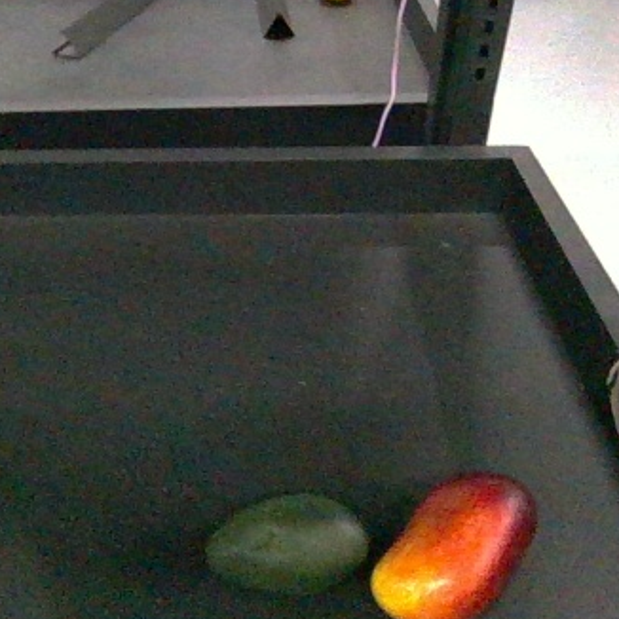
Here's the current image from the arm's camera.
1. Exercise: find the lateral displacement from the fingertips to the red fruit at [464, 542].
Probably 12.6 cm right.
2. With 40 cm more along my pointing direction, would I still be short of the red fruit at [464, 542]?
No
